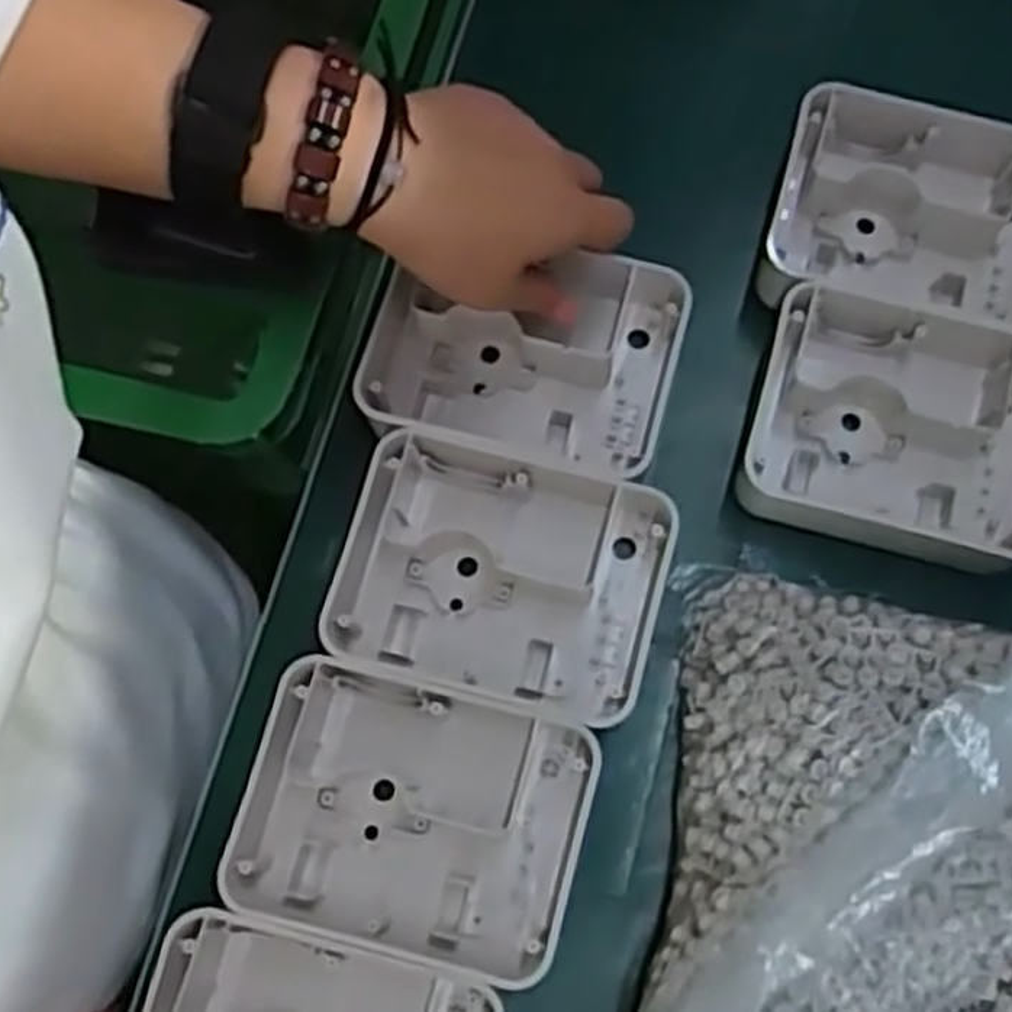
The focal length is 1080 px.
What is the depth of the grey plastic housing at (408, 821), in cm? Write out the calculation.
Opposite edges: (252, 772), (576, 867)
Actual span ≈ 13.3 cm
Apparent span = √((576 - 252)² + (867 - 772)²) = 338 px
Depth = focal length · actual span / apparent span = 1080 · 13.3 / 338 = 42.5 cm
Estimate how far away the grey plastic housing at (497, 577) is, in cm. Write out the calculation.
Opposite edges: (348, 532), (654, 616)
Actual span ≈ 13.2 cm
Apparent span = √((654 - 348)² + (616 - 532)²) = 317 px
Depth = focal length · actual span / apparent span = 1080 · 13.2 / 317 = 45.0 cm
